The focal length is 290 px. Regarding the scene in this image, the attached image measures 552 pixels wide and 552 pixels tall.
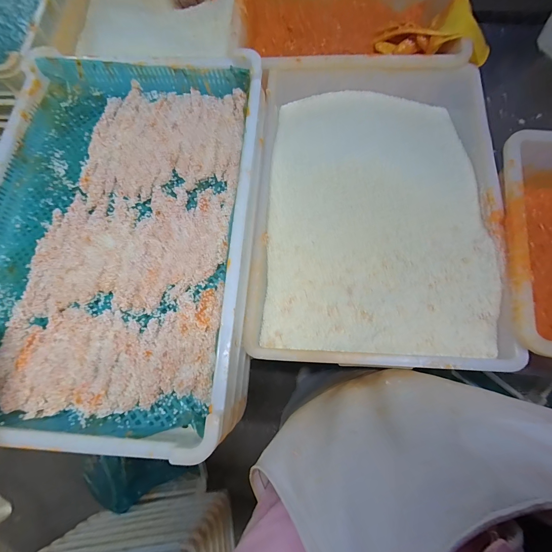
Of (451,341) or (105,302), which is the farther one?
(451,341)

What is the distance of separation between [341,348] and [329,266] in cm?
16.4

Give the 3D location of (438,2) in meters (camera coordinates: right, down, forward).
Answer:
(0.397, -0.665, 0.711)

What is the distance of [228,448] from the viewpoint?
4.224 ft

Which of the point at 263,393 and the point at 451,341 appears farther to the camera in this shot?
the point at 263,393

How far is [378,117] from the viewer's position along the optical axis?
1.978 feet

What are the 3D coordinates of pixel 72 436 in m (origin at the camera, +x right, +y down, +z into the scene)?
(-0.232, 0.184, 0.331)

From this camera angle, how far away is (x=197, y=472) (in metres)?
1.193

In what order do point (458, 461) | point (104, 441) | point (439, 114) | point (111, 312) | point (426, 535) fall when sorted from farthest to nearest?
point (439, 114) > point (111, 312) > point (104, 441) > point (458, 461) > point (426, 535)

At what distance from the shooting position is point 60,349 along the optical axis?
38.2 centimetres

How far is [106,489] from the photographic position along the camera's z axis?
1.167m

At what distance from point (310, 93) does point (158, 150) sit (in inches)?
15.19

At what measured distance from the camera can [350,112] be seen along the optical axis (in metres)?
0.608

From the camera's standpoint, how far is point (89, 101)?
0.538 metres

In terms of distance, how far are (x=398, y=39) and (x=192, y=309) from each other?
765 mm

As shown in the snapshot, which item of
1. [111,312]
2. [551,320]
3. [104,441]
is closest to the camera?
[104,441]

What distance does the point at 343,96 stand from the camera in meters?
0.636

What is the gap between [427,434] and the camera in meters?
0.239

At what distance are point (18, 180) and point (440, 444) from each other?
26.01 inches

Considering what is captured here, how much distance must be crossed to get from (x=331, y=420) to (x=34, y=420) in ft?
1.188

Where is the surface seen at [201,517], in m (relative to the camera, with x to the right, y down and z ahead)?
(-0.254, 0.831, 0.971)

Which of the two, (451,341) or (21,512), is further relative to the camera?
(21,512)

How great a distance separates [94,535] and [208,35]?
1568 millimetres
